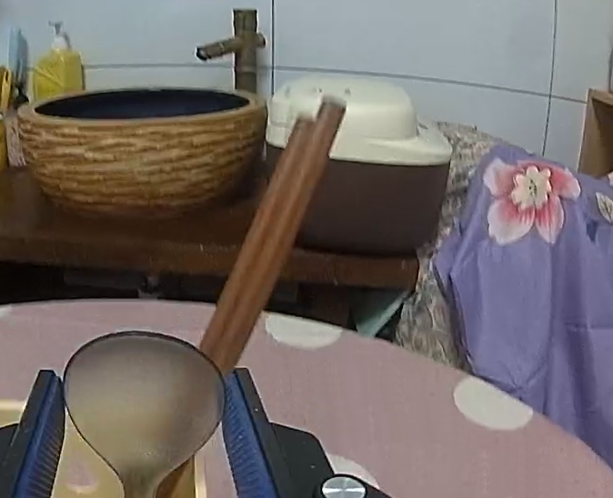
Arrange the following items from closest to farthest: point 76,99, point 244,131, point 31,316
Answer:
point 31,316
point 244,131
point 76,99

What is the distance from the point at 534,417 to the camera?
1.373 ft

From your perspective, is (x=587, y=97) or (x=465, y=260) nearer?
(x=465, y=260)

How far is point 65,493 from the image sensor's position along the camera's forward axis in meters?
0.173

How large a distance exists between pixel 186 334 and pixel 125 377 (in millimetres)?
385

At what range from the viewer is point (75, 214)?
2.422ft

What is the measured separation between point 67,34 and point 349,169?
71.7 cm

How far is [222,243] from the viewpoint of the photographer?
0.689 meters

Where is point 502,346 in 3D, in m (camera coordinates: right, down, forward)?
(0.246, 0.115, 0.651)

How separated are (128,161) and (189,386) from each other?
0.597m

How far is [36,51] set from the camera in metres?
0.991

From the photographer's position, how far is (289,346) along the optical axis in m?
0.489

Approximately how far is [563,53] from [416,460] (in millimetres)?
995

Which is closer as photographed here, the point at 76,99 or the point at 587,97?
the point at 76,99

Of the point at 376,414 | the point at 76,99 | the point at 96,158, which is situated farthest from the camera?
the point at 76,99

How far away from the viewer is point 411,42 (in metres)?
1.037

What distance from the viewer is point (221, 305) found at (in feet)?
0.543

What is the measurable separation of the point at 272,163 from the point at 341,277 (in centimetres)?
16.2

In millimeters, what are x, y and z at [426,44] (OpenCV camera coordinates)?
(253, -390, 1039)

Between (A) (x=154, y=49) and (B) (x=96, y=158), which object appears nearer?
(B) (x=96, y=158)

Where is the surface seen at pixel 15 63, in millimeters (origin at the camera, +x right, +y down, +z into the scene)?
(-564, -382, 967)

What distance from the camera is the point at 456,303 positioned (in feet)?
2.214

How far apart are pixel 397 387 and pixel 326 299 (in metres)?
0.293
